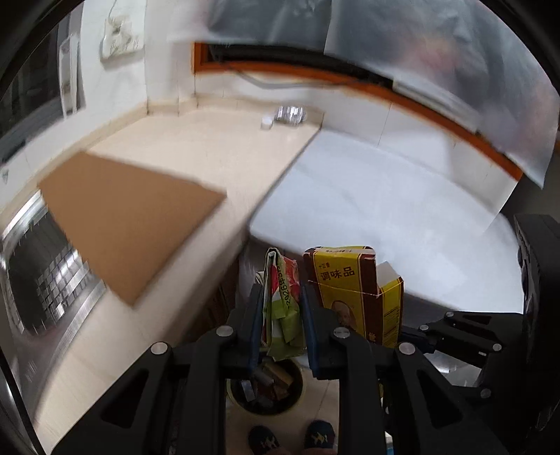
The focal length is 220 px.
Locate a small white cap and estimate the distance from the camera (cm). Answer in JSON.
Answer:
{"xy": [266, 123], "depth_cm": 42.2}

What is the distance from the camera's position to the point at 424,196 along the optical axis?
33.1 centimetres

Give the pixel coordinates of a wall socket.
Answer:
[120,42]

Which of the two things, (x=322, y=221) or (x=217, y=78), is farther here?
(x=217, y=78)

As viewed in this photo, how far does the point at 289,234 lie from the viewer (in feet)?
0.772

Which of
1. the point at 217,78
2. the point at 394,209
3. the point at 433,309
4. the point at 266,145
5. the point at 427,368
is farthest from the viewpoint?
the point at 217,78

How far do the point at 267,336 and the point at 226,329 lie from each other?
0.107 ft

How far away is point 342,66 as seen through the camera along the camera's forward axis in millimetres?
357

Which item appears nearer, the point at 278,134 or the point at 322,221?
the point at 322,221

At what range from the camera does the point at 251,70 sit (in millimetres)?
427

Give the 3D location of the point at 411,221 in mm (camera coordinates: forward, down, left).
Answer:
(277, -23, -198)

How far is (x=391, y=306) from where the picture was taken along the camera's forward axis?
11.0cm

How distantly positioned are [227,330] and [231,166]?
0.932 feet

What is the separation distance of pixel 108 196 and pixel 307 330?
1.024ft

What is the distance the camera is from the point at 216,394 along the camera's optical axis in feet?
0.156

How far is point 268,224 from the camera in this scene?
241 mm

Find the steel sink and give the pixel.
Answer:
[42, 280]

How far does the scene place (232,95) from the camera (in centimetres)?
49.7

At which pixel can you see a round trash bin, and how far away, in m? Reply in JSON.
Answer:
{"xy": [265, 389], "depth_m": 0.617}

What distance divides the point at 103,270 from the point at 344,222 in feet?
0.921

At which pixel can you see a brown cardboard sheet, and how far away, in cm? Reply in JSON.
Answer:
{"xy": [129, 217], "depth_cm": 21.2}

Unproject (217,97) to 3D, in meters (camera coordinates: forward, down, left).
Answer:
(0.515, -0.405, 0.178)
